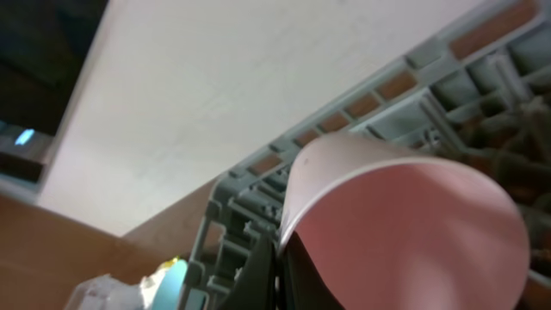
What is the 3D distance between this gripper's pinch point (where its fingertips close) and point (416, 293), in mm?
79

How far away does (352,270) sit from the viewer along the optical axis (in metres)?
0.142

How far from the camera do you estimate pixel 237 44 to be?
17.36 inches

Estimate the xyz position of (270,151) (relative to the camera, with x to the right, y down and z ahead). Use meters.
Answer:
(-0.003, -0.003, 0.375)

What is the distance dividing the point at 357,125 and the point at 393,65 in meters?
0.076

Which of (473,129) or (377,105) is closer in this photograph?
(473,129)

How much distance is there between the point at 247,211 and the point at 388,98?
0.280 meters

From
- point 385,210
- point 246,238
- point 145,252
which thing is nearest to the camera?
point 385,210

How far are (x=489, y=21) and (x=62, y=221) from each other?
4.687 feet

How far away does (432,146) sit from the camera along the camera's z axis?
0.931ft

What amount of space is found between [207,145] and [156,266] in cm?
36.5

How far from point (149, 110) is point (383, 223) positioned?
1.827ft

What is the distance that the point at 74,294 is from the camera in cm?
82.6

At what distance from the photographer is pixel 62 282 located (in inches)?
41.87

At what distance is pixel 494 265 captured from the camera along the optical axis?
0.344 feet

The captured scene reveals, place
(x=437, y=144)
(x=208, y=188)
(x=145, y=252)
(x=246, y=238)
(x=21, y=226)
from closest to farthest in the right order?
(x=437, y=144), (x=246, y=238), (x=208, y=188), (x=145, y=252), (x=21, y=226)

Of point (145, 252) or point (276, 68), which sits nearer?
point (276, 68)

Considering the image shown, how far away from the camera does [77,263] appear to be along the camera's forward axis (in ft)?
3.661

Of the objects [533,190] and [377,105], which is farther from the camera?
[377,105]

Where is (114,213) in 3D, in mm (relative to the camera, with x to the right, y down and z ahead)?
(-587, 221, 1031)

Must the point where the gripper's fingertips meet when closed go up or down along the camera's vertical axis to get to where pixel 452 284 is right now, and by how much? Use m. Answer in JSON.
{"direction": "down", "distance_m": 0.021}

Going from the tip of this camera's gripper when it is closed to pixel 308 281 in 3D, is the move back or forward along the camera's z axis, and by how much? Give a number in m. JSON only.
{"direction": "back", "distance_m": 0.033}

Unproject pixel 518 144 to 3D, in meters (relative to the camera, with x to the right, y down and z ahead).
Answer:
(0.198, -0.008, 0.223)

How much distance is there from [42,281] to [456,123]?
1.378 meters

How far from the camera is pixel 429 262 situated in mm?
129

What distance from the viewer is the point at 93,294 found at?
84.6 centimetres

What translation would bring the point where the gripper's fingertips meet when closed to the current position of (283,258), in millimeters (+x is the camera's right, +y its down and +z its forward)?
(3, -7, -20)
